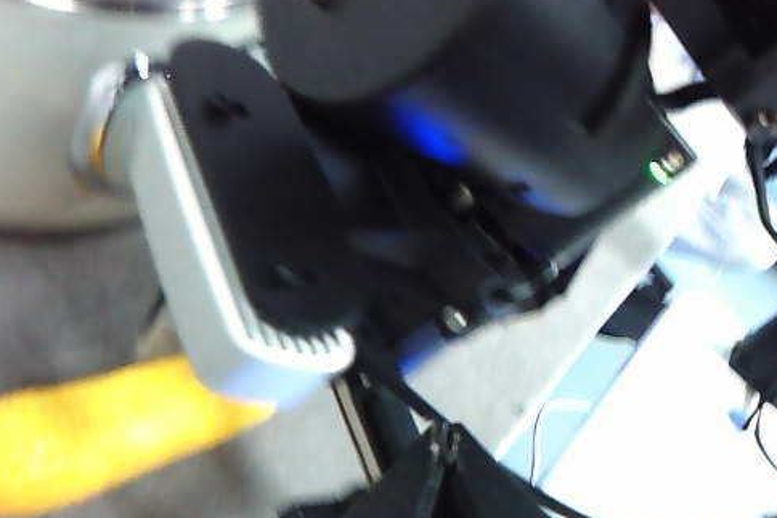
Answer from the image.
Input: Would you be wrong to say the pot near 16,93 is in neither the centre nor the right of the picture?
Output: no
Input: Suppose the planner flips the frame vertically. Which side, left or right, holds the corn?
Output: left
